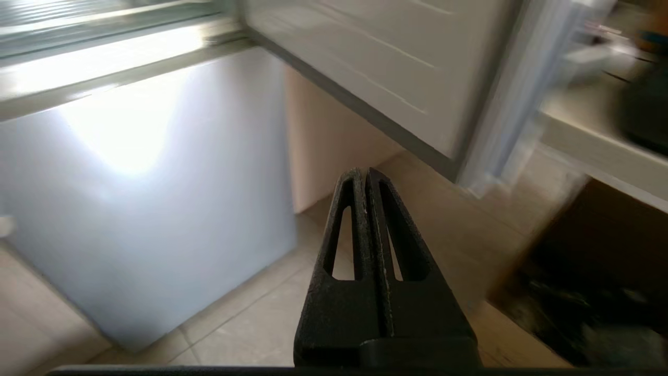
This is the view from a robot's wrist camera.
Please determine how far apart the floor tiles seen at (250, 334) and the point at (136, 344) are.
32.6 centimeters
Which is nearer in depth, the point at (468, 232) or the floor tiles seen at (250, 334)?
The floor tiles seen at (250, 334)
What's the distance between the point at (492, 116) and the point at (517, 124)?
3.6 centimeters
Which of these two is further from the camera: the point at (492, 116), the point at (165, 70)?
The point at (165, 70)
